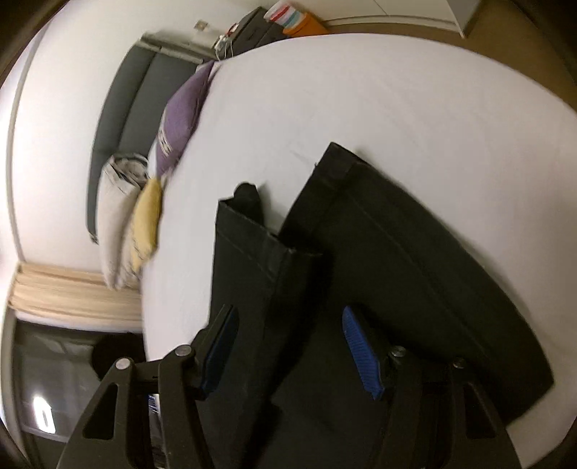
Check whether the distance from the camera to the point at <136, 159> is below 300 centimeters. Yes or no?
Yes
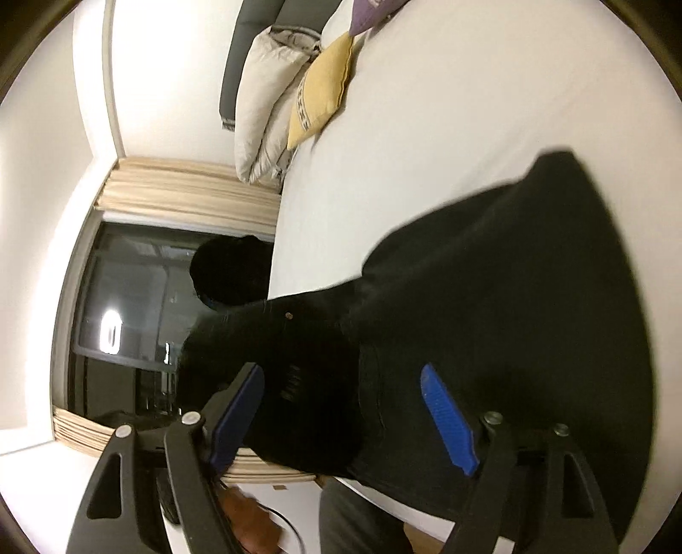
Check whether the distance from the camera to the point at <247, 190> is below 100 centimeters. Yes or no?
No
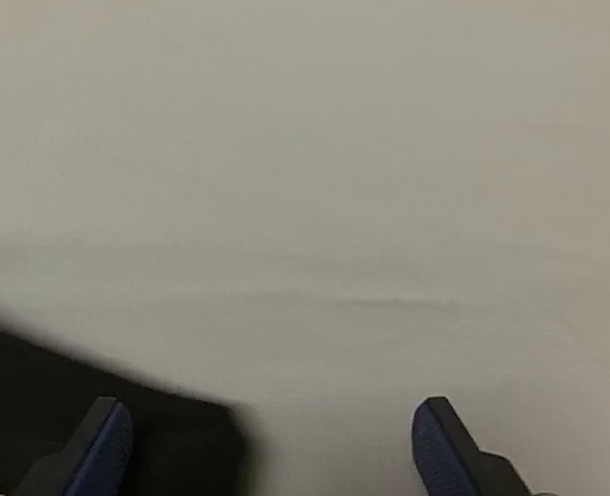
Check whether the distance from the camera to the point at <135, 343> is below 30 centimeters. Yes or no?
Yes
